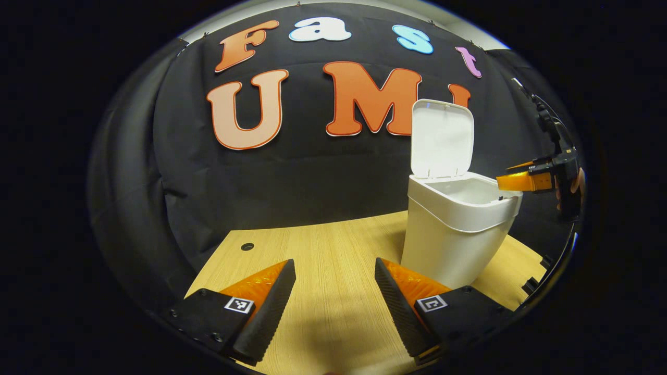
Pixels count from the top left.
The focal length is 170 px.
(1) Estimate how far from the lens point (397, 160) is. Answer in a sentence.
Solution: I'd say 58.7 cm.
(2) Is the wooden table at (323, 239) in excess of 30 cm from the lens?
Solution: Yes.
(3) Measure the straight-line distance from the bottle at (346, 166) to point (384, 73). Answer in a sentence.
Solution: I can't find the bottle in this picture.
